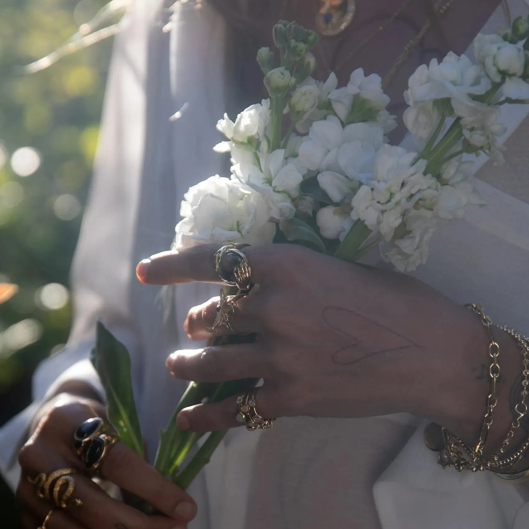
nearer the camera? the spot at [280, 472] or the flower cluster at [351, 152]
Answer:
That would be the flower cluster at [351, 152].
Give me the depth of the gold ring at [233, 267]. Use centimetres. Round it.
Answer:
52 centimetres from the camera.
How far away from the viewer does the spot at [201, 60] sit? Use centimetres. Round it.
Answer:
Around 69 centimetres.
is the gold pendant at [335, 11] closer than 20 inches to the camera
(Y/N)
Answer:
N
